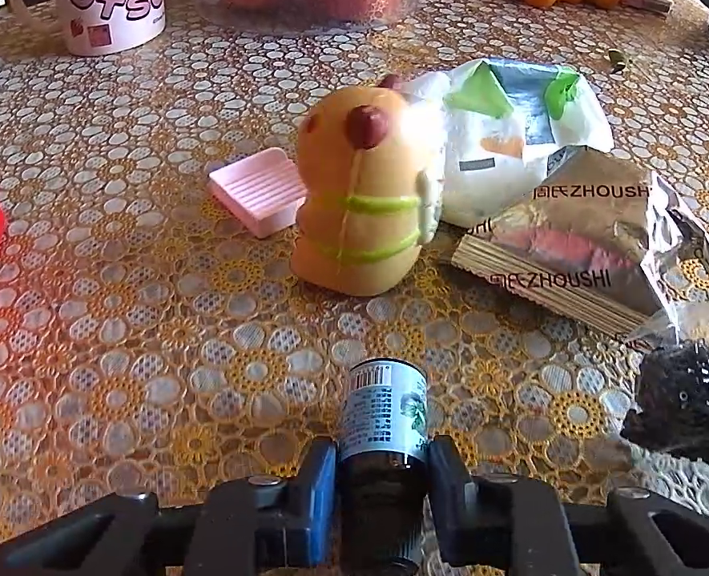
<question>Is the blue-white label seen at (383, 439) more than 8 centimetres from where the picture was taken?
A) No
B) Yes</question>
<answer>B</answer>
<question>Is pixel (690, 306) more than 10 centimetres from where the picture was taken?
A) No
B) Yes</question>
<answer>B</answer>
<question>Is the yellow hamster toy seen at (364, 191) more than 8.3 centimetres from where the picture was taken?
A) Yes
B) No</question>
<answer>A</answer>
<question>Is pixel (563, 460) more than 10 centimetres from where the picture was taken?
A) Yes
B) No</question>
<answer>A</answer>
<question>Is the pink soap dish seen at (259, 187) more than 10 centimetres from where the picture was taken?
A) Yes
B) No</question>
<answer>A</answer>
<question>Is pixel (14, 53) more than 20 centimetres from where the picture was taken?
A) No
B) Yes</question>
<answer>B</answer>
